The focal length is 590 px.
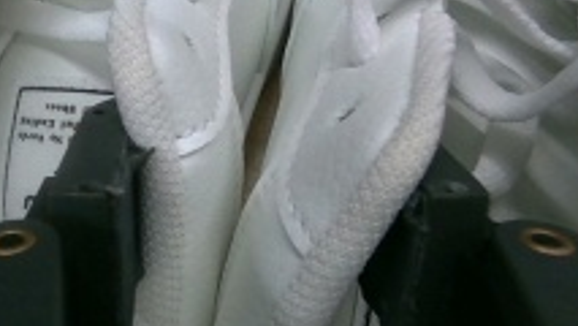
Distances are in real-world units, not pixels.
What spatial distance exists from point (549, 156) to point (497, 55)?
2.7 cm

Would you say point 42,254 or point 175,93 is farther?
point 175,93

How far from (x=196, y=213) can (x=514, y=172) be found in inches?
2.60

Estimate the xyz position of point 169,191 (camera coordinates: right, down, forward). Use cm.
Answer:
(-1.9, 0.4, 9.0)

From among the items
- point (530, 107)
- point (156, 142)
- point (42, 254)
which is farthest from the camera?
point (530, 107)

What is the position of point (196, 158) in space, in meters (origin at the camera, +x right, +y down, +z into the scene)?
(-0.015, -0.001, 0.094)

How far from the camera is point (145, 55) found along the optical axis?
0.092 m

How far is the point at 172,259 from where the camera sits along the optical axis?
0.300 ft

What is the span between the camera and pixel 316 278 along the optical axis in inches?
3.25

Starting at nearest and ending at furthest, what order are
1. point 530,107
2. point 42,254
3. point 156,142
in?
point 42,254, point 156,142, point 530,107

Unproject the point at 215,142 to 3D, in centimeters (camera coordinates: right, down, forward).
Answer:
(-1.2, -0.3, 9.7)

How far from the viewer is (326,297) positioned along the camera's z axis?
0.083 meters

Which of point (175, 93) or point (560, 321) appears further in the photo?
point (175, 93)

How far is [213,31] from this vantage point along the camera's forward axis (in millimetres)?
117

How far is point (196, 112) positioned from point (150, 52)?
13 mm

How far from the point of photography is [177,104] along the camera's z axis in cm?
9.5

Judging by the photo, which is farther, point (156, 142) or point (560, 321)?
point (156, 142)

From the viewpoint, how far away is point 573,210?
4.44 inches

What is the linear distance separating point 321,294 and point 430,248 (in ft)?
0.051

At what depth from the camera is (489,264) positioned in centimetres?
7.8

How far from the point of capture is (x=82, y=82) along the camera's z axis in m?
0.121

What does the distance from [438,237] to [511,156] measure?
2.04 inches
